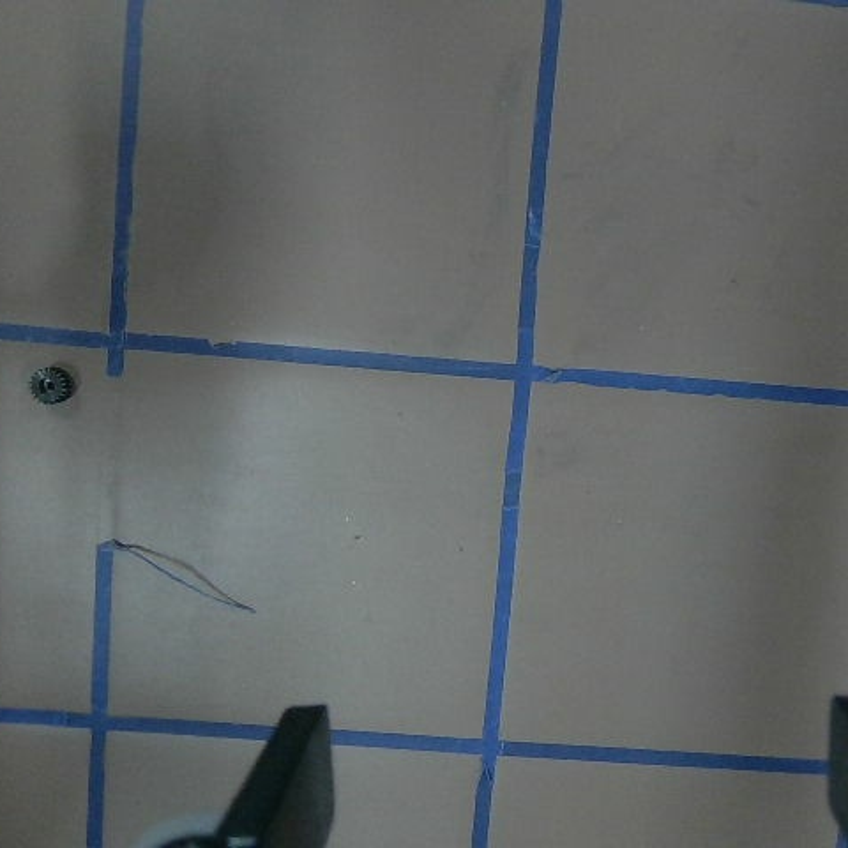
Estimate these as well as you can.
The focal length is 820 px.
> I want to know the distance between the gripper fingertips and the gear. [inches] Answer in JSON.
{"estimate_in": 17.6}
